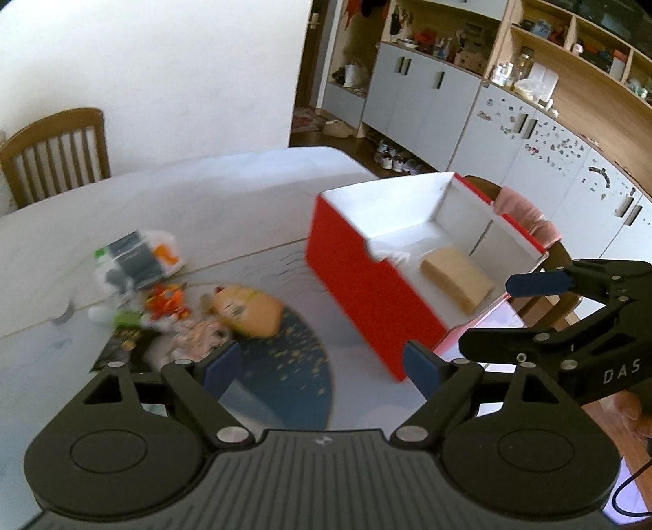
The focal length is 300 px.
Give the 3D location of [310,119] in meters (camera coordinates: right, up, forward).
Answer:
(-0.133, 1.455, 2.589)

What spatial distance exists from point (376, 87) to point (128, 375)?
8.141 feet

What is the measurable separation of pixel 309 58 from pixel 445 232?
9.099ft

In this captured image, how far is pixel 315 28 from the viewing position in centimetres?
218.0

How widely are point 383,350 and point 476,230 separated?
28.5 cm

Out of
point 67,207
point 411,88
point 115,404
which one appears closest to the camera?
point 115,404

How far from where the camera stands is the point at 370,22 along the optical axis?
191.5cm

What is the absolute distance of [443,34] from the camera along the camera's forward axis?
1593mm

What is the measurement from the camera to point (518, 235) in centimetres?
40.6

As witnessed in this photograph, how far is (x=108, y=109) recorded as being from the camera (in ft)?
2.565

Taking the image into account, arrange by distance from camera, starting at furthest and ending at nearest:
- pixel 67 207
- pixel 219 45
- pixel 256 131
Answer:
pixel 256 131 > pixel 219 45 > pixel 67 207

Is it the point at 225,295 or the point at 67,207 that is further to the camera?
the point at 67,207

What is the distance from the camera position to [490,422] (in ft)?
0.194

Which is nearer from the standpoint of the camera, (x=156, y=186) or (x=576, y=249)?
(x=156, y=186)

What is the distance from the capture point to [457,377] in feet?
0.276

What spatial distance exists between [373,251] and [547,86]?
2.103 metres

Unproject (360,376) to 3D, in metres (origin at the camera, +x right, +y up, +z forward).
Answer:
(0.038, -0.109, 0.317)

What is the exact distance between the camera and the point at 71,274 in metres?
0.311

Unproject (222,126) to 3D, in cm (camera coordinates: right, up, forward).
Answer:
(-46.2, 67.0, 121.2)

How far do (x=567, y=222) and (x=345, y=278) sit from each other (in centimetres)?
183.5

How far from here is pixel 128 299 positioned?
0.311 metres

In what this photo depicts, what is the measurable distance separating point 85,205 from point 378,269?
0.496 meters

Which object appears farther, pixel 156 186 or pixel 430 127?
pixel 430 127
